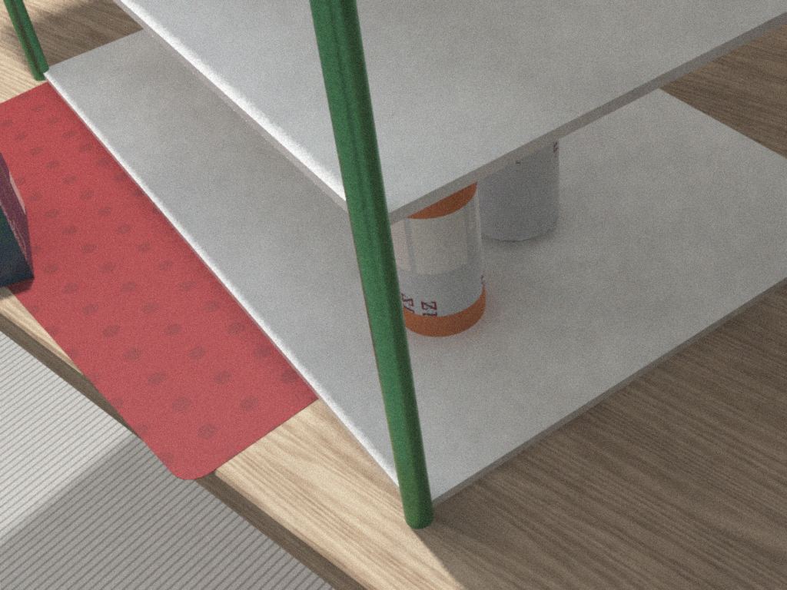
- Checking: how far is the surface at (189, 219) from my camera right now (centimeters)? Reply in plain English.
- I'd estimate 64.1 cm.
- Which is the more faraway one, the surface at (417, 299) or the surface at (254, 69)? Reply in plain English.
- The surface at (417, 299), I'd say.
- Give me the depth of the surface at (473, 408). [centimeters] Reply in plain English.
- That's 50.5 cm.
